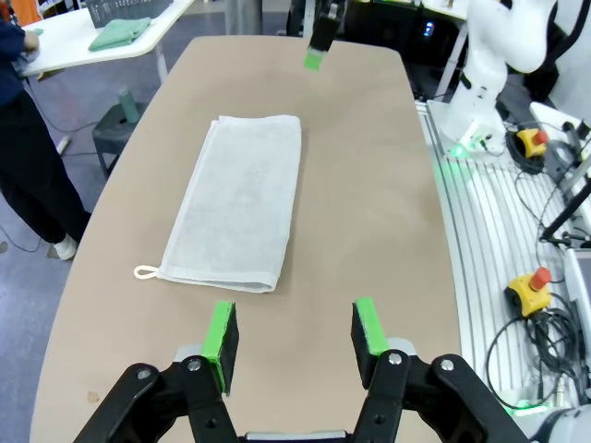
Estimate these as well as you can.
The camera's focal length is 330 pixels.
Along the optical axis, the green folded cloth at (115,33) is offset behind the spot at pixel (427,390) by 75.3 centimeters.
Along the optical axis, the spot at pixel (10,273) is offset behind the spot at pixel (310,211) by 79.3 centimeters.
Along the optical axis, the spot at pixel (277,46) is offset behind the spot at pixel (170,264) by 34.7 centimeters.
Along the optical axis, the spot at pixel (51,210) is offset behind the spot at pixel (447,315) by 58.1 centimeters.
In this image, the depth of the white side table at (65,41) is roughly 92.1 centimeters.
